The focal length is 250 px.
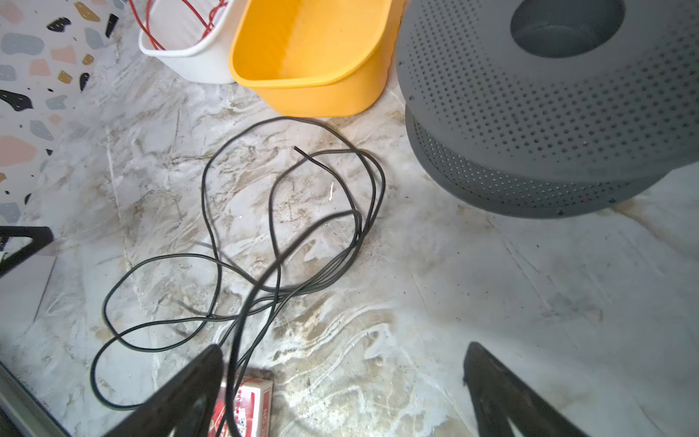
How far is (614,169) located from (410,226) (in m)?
0.12

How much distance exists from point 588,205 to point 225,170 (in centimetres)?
34.3

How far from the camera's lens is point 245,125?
12.25 inches

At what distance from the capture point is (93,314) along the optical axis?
316mm

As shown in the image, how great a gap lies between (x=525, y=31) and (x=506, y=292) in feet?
0.57

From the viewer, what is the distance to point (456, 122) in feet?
0.49

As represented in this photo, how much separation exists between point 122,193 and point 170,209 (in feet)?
0.38

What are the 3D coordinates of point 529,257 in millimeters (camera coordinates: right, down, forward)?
(132, 28, 174)

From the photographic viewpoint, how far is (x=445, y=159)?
21.0 cm

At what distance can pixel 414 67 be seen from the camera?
0.17m

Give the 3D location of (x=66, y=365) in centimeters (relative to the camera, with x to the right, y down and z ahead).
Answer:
(-34.6, 17.5, 30.8)

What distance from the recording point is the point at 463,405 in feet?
0.54

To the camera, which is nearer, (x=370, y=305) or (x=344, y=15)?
(x=370, y=305)

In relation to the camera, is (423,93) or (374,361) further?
(374,361)

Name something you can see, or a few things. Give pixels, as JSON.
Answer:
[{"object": "cord", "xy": [243, 314]}]

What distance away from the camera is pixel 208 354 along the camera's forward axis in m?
0.09

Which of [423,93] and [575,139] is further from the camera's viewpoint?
[423,93]

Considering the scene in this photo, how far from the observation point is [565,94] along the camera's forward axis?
13.3 centimetres
